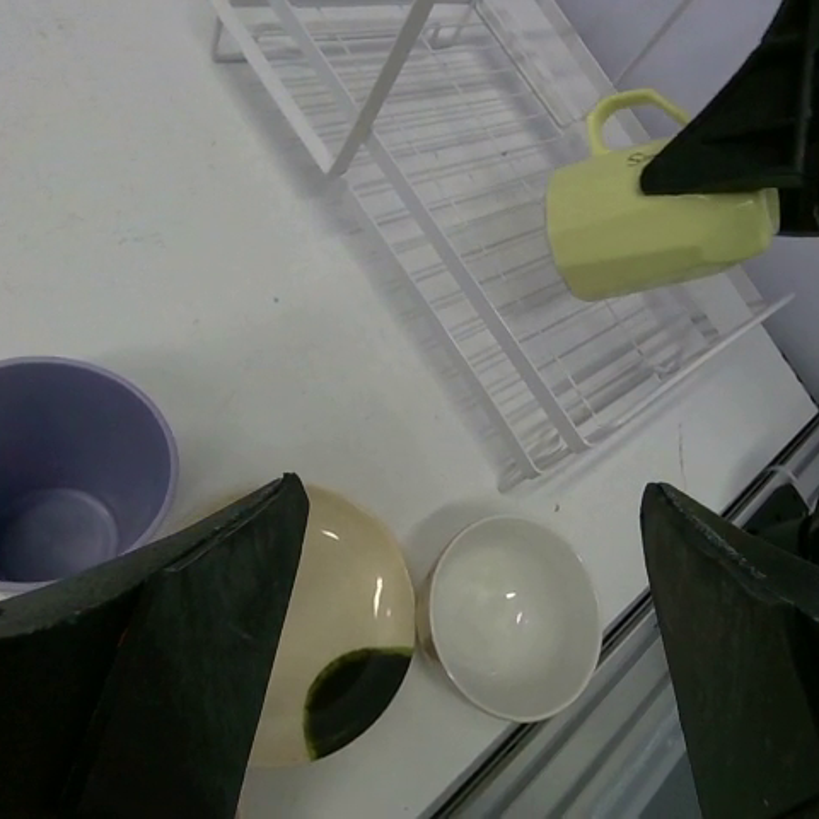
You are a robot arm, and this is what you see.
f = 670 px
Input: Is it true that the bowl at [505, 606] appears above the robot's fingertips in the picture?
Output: no
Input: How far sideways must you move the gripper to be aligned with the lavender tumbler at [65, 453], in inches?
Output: 8 inches left
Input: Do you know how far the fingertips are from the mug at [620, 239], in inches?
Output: approximately 10 inches
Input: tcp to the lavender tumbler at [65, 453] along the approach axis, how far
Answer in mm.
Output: approximately 103 millimetres
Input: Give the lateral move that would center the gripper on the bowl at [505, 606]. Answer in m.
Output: 0.01 metres right
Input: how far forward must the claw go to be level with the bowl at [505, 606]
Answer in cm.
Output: approximately 11 centimetres
